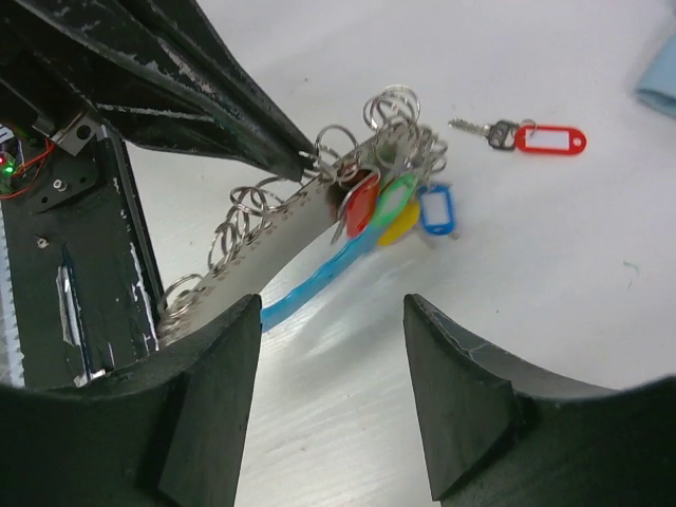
If a box is put right beside the red tag at (360, 210) on its right-hand side in the picture, is it horizontally closer to the red-tagged key at (547, 139) than the red tag at (360, 210) is? yes
From the camera's view, which way should the red-tagged key at (547, 139) be slid if it is meant to get closer to the red tag at (360, 210) sideways: right or left? left
